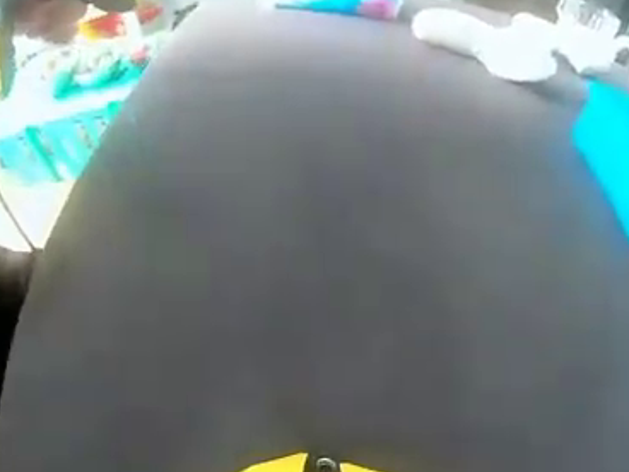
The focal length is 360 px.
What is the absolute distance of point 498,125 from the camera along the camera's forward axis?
0.224 metres

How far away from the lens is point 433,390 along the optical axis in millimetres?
124

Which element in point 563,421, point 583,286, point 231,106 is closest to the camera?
point 563,421

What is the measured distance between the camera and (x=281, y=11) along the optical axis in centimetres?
33.7

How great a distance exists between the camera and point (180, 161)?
195 mm

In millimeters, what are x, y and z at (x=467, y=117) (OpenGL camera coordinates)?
(103, 85, -227)

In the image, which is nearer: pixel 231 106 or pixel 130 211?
pixel 130 211

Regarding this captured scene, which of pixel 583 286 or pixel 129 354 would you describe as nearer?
pixel 129 354

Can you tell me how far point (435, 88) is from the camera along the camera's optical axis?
0.246 m

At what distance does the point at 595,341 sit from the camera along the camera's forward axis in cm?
13.4

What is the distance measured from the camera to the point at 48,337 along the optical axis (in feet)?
0.436

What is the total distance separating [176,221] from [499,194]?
0.172 m

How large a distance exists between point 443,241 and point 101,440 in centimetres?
17.5

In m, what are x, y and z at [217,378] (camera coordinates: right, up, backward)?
(-0.037, -0.053, -0.127)

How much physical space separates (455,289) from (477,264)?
0.78 inches

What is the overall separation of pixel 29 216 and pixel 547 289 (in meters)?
1.655

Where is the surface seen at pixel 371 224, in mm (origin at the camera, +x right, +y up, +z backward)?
(27, 5, -169)

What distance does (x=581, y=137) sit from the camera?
0.703 ft

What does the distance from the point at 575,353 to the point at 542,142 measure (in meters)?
0.157

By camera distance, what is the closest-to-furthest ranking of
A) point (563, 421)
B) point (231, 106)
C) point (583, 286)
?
point (563, 421), point (583, 286), point (231, 106)

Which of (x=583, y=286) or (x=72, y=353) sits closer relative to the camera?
(x=72, y=353)

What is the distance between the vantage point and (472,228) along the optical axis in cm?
17.0

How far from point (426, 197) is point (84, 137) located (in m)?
1.319
